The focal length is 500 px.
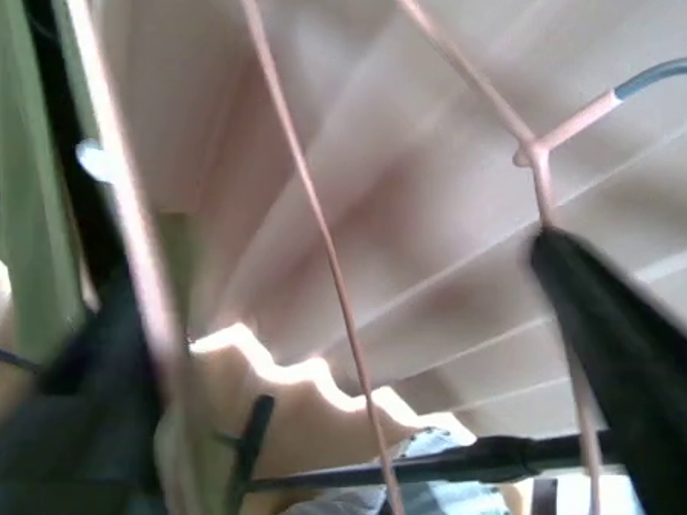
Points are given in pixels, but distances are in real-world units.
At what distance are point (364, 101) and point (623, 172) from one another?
23.9 cm

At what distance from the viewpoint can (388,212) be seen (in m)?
0.563

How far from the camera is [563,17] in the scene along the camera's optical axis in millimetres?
333

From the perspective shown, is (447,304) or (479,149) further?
(447,304)

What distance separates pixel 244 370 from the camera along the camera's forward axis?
3.607ft

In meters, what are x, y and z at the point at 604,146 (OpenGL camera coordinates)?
(0.220, 0.094, -0.426)

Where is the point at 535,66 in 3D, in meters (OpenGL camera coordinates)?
(0.141, 0.141, -0.370)

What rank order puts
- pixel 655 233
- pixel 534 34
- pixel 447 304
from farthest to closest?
pixel 447 304
pixel 655 233
pixel 534 34

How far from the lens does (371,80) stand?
411mm

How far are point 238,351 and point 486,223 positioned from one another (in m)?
0.721

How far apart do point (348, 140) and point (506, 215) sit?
18.4 centimetres

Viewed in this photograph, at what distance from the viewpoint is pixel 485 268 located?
0.621 meters

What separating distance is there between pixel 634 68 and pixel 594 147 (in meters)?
0.084

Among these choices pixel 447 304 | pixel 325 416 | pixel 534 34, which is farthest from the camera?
pixel 325 416

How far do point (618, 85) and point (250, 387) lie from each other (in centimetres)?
92.5

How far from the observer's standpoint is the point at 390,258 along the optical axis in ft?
2.111

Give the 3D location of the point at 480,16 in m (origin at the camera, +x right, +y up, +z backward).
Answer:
(0.094, 0.166, -0.344)

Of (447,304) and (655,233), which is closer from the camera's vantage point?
(655,233)

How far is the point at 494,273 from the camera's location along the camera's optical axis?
24.70 inches

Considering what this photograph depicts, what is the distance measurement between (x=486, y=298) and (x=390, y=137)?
317mm

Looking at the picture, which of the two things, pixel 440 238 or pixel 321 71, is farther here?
pixel 440 238

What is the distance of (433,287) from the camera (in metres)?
0.687

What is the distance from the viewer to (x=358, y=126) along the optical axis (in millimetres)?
460
